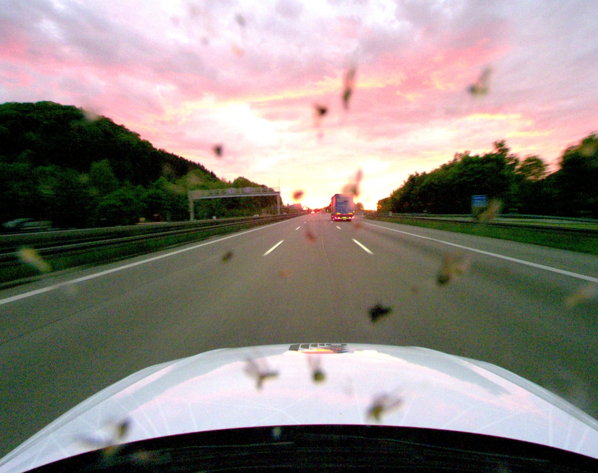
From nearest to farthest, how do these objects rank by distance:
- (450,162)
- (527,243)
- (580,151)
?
(527,243) → (580,151) → (450,162)

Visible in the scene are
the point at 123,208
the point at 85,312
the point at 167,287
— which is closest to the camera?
the point at 85,312

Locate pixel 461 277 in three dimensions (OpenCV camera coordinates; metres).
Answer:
(3.63, 0.88, 7.84)

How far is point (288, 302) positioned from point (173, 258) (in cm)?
788

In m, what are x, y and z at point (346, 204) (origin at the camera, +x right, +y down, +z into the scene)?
(6.96, -4.49, 50.26)

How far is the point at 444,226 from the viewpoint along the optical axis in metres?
25.7

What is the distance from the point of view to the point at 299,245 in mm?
16305

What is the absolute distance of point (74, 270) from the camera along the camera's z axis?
34.4ft

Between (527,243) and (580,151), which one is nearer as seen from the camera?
(527,243)

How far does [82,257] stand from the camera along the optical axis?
1276 cm

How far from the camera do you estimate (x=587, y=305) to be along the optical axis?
212 inches

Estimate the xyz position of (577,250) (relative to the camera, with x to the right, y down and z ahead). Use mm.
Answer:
(9463, 450, 11739)

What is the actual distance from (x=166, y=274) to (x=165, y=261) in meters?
2.84

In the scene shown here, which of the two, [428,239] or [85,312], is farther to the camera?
[428,239]

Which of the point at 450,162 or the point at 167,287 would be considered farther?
the point at 450,162

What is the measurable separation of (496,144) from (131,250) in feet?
217

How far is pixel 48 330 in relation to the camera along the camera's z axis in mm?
5028

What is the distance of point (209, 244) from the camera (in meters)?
18.0

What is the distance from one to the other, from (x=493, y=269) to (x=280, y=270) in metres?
5.36

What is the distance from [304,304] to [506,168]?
61.7 metres

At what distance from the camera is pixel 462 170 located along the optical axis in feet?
191

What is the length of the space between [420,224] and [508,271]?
24554 mm

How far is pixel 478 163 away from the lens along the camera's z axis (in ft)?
190
